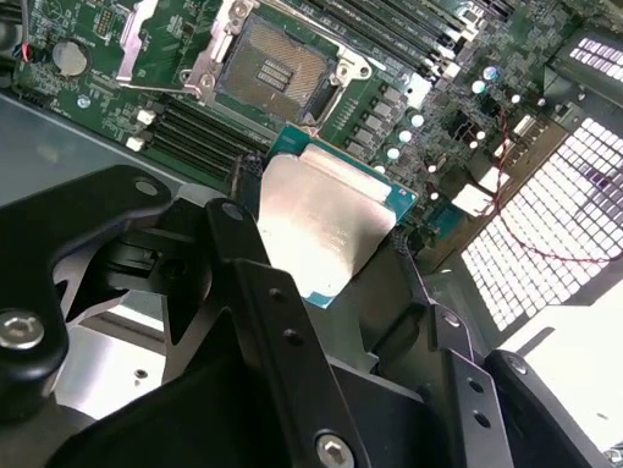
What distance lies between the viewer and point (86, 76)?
29.4 centimetres

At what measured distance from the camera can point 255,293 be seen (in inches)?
3.36

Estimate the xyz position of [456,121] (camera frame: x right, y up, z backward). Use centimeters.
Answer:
(9.3, 7.3, -32.1)

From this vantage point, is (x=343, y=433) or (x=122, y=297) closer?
(x=343, y=433)

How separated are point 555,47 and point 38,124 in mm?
319

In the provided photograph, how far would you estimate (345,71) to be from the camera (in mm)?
297

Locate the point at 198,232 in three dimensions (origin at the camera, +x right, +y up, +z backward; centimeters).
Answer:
(-2.6, 0.0, -10.9)

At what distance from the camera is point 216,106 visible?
0.307m

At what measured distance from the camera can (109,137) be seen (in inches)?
12.44

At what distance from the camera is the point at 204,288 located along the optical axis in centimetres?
10.4

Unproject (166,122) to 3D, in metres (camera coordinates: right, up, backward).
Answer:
(-0.094, 0.072, -0.308)

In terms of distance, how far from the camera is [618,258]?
224 millimetres

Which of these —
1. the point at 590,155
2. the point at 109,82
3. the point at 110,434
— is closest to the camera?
the point at 110,434

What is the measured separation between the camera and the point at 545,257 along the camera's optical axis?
266mm

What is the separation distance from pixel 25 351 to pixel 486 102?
0.313m

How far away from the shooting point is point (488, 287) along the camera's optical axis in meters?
0.299

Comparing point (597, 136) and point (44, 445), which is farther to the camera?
point (597, 136)

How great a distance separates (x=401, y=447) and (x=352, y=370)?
1.7cm

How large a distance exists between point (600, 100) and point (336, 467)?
293 millimetres

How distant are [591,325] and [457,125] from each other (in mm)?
153

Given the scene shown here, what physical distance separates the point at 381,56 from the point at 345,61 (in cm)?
2.2

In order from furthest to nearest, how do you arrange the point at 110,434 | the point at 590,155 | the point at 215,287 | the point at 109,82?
the point at 109,82, the point at 590,155, the point at 215,287, the point at 110,434

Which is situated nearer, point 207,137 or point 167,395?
point 167,395
